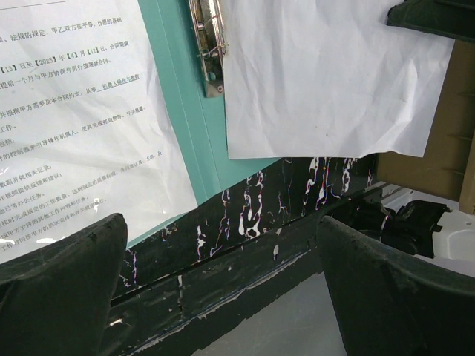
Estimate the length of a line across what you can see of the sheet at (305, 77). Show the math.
True size ≈ 20.7 cm
Opposite edges: (224, 79), (444, 76)
Size in the image = sqrt((444 - 224)^2 + (79 - 76)^2) = 220 px
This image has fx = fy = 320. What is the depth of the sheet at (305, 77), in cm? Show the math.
Depth = focal length * true size / size in the image = 320 * 20.7 / 220 = 30.1 cm
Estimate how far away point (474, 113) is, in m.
0.470
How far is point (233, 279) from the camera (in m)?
0.417
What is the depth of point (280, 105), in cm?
33.0
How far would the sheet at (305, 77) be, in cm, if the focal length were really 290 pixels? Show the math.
Depth = focal length * true size / size in the image = 290 * 20.7 / 220 = 27.3 cm
